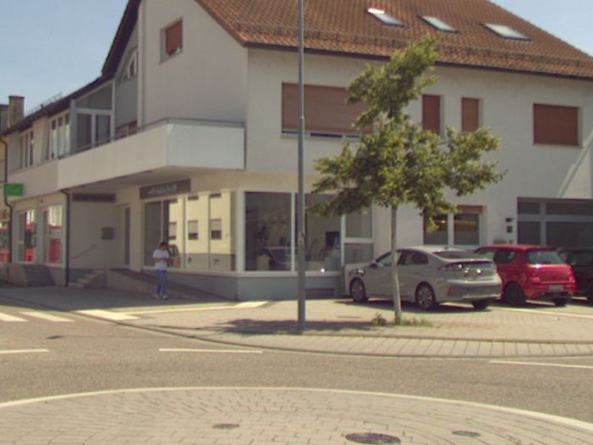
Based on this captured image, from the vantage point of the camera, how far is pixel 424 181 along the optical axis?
1673 centimetres

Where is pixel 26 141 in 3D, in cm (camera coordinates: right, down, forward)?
(-1248, -363, 4073)

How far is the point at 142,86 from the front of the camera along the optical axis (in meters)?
31.0

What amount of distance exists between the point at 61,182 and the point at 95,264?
10.7 ft

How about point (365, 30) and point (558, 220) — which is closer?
point (365, 30)

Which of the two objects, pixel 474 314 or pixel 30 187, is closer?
pixel 474 314

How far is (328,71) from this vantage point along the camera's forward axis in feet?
83.2

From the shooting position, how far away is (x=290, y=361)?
1204 cm

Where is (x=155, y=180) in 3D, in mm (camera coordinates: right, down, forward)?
(-4417, -1254, 27890)

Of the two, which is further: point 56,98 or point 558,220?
point 56,98

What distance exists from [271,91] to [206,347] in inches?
464

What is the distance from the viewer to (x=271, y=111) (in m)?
24.5

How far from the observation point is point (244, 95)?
2431cm

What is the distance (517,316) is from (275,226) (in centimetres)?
1289

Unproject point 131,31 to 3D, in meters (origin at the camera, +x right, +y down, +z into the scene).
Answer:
(-5.97, -6.68, 32.09)

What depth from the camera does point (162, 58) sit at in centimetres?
2993

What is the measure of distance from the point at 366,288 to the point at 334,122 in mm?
4905

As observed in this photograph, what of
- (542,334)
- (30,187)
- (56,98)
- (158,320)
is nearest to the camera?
(542,334)

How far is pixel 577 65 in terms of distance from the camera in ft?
97.4

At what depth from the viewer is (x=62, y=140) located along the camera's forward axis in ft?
111

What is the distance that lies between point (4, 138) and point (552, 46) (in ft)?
77.8

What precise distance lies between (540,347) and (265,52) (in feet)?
41.0

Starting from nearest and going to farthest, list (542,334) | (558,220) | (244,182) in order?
(542,334)
(244,182)
(558,220)
